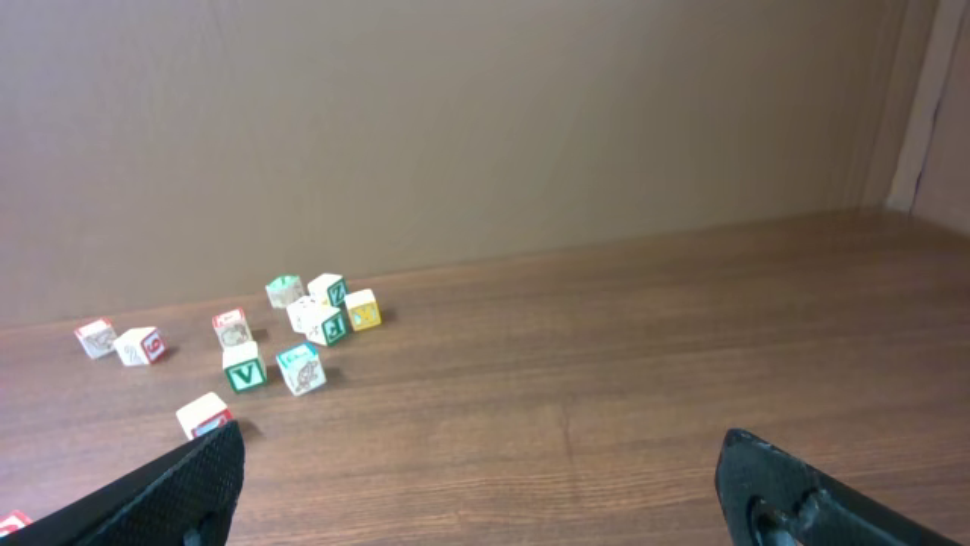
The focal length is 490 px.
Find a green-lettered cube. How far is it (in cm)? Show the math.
Location: (244, 366)
Edges: (237, 346), (251, 388)
Apparent size = sqrt((251 - 237)^2 + (388 - 346)^2) = 44 px
Physical size ≈ 4.0 cm
Depth = focal length * physical size / apparent size = 490 * 4.0 / 44 = 44.5 cm
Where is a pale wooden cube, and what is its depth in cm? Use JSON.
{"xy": [203, 414], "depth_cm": 36.7}
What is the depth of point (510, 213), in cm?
60.2
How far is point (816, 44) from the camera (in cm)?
53.6
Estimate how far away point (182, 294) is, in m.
0.629
